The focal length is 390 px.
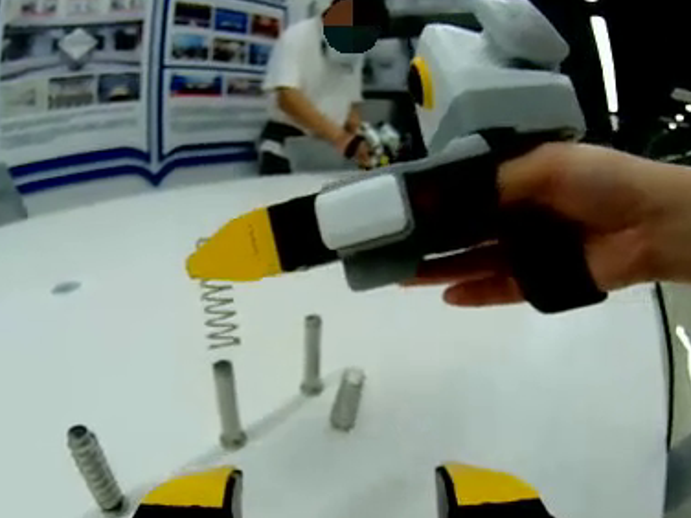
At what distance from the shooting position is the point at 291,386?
0.27 metres

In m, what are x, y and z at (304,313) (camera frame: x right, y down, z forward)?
(-0.042, 0.054, 0.388)

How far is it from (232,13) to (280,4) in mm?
433

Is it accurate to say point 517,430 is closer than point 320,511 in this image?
No

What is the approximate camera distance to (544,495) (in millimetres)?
177

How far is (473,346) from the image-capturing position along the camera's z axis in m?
0.34

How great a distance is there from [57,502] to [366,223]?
0.722 ft

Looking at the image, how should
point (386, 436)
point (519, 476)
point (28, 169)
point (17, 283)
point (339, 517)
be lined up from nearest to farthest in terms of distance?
point (339, 517) < point (519, 476) < point (386, 436) < point (17, 283) < point (28, 169)

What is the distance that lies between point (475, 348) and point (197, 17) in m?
2.50

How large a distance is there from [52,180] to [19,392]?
1.99 meters

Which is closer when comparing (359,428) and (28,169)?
(359,428)

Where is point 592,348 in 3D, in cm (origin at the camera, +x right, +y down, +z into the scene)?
(26.1, 8.8, 34.2)

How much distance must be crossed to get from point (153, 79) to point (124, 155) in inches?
18.75

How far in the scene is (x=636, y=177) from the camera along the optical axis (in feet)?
0.40

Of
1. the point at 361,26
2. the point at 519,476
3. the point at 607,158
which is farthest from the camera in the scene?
the point at 361,26

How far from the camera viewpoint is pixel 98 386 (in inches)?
9.53

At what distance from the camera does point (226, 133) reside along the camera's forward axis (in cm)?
242.0

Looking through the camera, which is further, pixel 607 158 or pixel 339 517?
pixel 339 517

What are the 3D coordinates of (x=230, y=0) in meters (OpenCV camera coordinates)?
(-0.732, -1.727, 2.087)

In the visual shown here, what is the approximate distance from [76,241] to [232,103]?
207.8cm

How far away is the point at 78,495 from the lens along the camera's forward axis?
148mm

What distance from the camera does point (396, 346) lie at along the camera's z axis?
0.34m

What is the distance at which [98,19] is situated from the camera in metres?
1.50
